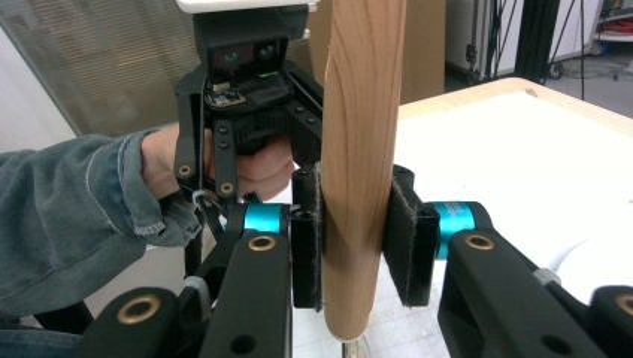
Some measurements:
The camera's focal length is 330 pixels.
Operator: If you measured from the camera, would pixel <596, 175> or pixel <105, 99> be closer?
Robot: pixel <596, 175>
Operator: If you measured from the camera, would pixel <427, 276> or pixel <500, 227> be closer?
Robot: pixel <427, 276>
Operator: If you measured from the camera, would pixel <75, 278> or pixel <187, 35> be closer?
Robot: pixel <75, 278>
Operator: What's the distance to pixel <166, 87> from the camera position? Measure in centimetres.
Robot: 244.6
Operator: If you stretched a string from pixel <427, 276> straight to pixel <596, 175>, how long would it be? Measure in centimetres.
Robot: 37.7
